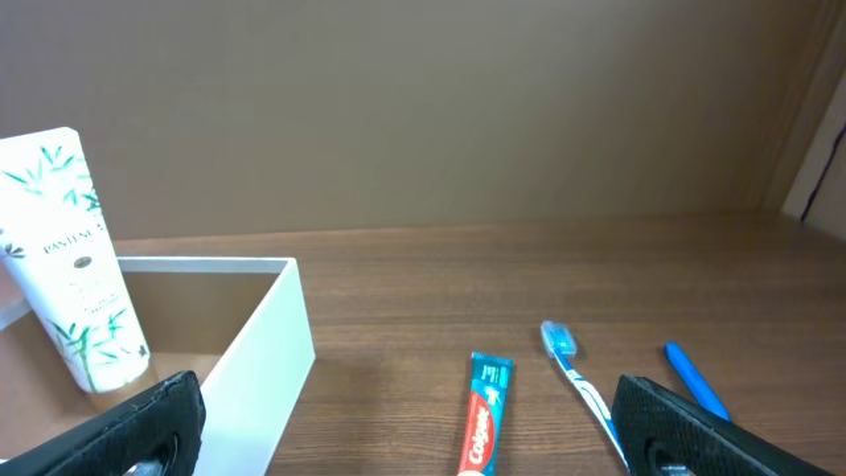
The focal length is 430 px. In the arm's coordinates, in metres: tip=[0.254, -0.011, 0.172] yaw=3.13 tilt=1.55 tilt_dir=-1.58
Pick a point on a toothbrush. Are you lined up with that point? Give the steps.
Toothbrush: at (559, 343)
Spot straight below the gripper: below the picture
Gap right in the picture ~ 0.115 m
Gap up in the picture ~ 0.226 m
Picture right, in the arm's axes = (cos(yaw), sin(yaw)) = (cos(3.13), sin(3.13)) = (-1.000, 0.012)
Picture up, in the arm's axes = (-sin(yaw), cos(yaw)) = (-0.012, -1.000)
Move = gap right * picture right + gap up * picture up = 0.115 * (-1.000, 0.012) + 0.226 * (-0.012, -1.000) = (-0.118, -0.225) m
New position = tip + move = (0.254, -0.011) + (-0.118, -0.225) = (0.136, -0.236) m
Length of the move = sqrt((-0.118)**2 + (-0.225)**2) = 0.254 m
Lined up (within 0.02 m)? 0.254 >= 0.02, so no
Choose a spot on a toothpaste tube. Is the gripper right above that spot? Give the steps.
Toothpaste tube: at (492, 368)
Spot straight below the gripper: below the picture
Gap right in the picture ~ 0.052 m
Gap up in the picture ~ 0.198 m
Picture right, in the arm's axes = (cos(yaw), sin(yaw)) = (cos(3.13), sin(3.13)) = (-1.000, 0.012)
Picture up, in the arm's axes = (-sin(yaw), cos(yaw)) = (-0.012, -1.000)
Move = gap right * picture right + gap up * picture up = 0.052 * (-1.000, 0.012) + 0.198 * (-0.012, -1.000) = (-0.054, -0.197) m
New position = tip + move = (0.254, -0.011) + (-0.054, -0.197) = (0.200, -0.208) m
Length of the move = sqrt((-0.054)**2 + (-0.197)**2) = 0.204 m
Lined up (within 0.02 m)? 0.204 >= 0.02, so no
